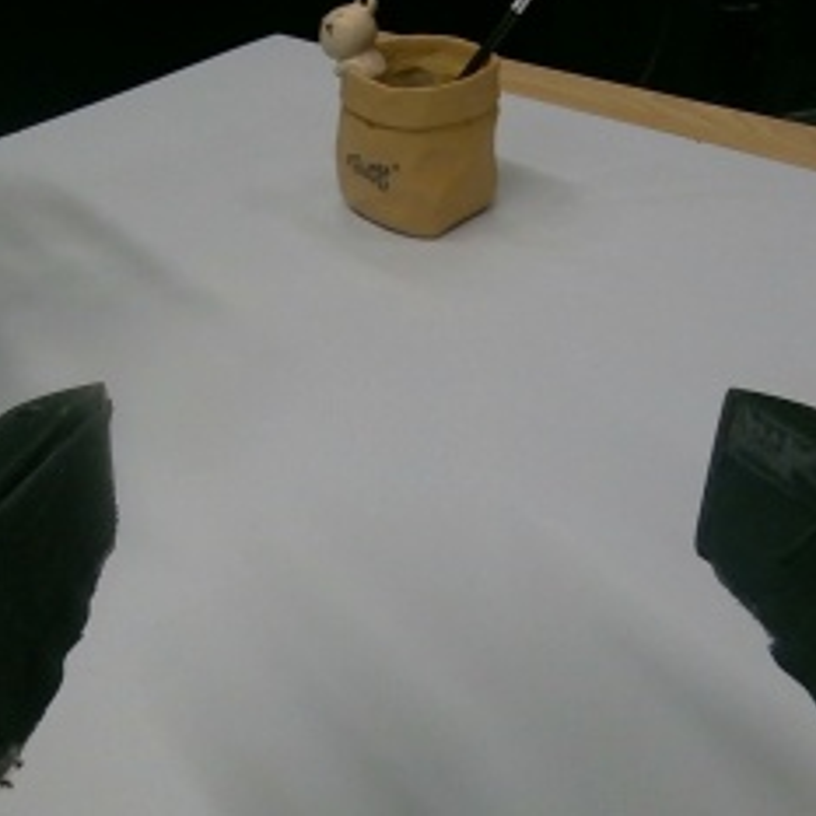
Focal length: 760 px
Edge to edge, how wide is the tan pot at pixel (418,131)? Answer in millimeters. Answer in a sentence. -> A gripper closing on the tan pot at pixel (418,131) needs an opening of about 76 mm.
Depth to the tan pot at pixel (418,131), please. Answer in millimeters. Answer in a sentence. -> The distance from the camera to the tan pot at pixel (418,131) comes out to 347 mm.
